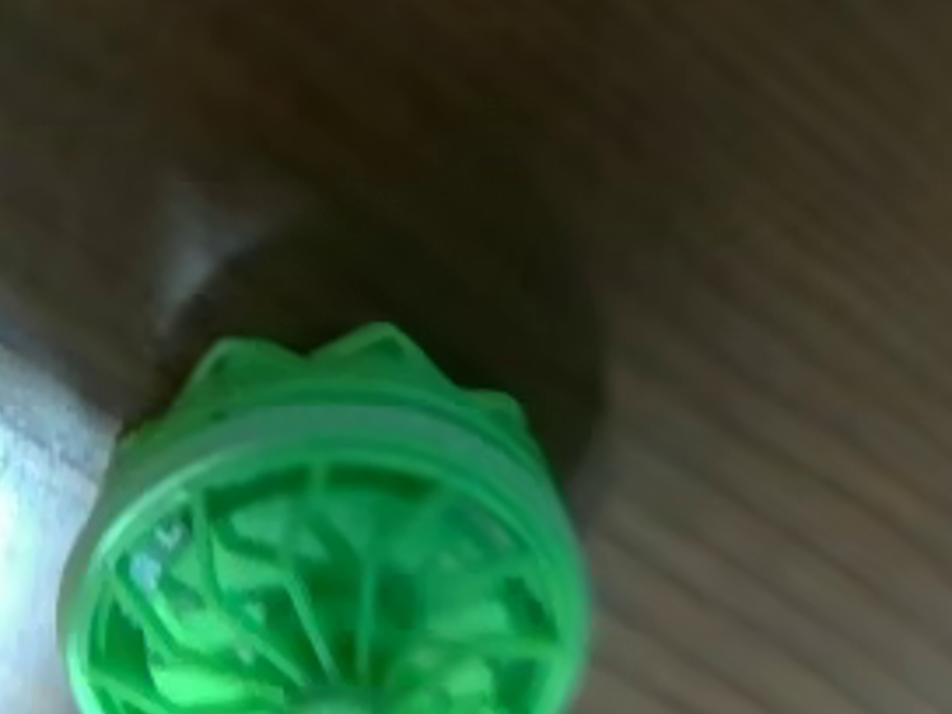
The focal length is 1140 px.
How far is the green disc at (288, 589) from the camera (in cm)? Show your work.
Physical size ≈ 4.8 cm
Edges: (62, 612), (577, 560)
Apparent size = √((577 − 62)² + (612 − 560)²) = 518 px
Distance from the camera = focal length × physical size ÷ apparent size = 1140 × 4.8 ÷ 518 = 10.6 cm
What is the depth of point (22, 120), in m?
0.107
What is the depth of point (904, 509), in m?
0.143
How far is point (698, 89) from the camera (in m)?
0.115
